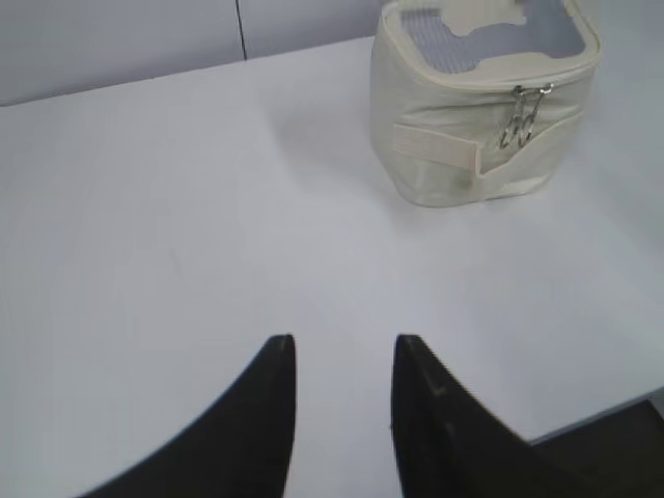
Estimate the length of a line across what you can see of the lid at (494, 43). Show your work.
Actual span ≈ 16.1 cm
Endpoints: (394, 43), (599, 43)
Span in pixels = 599 − 394 = 205 px
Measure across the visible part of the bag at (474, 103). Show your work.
Actual span ≈ 18.2 cm
Endpoints: (371, 103), (584, 103)
Span in pixels = 584 − 371 = 213 px
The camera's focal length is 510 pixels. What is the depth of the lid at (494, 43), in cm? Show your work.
Depth = focal length × actual span ÷ span in pixels = 510 × 16.1 ÷ 205 = 40.1 cm
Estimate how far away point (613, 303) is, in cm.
41.6
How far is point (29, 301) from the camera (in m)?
0.426
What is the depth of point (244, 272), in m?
0.442
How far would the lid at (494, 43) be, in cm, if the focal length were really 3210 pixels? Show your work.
Depth = focal length × actual span ÷ span in pixels = 3210 × 16.1 ÷ 205 = 252.1 cm
